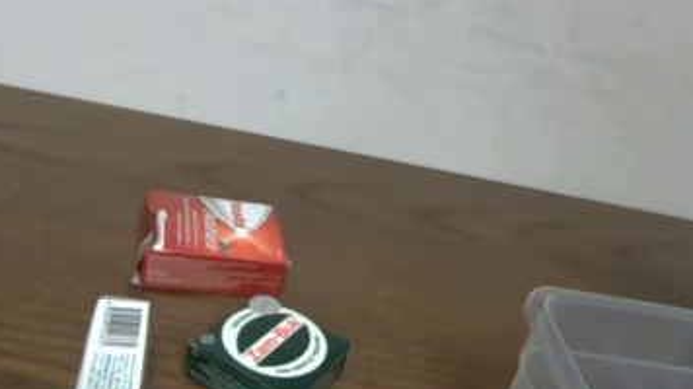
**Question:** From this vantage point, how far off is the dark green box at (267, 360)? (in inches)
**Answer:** 12.6 inches.

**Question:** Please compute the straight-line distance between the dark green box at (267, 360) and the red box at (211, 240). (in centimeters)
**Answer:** 9.8 centimeters.

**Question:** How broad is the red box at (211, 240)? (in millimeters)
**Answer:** 88 millimeters.

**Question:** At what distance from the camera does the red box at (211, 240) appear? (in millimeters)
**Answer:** 385 millimeters.

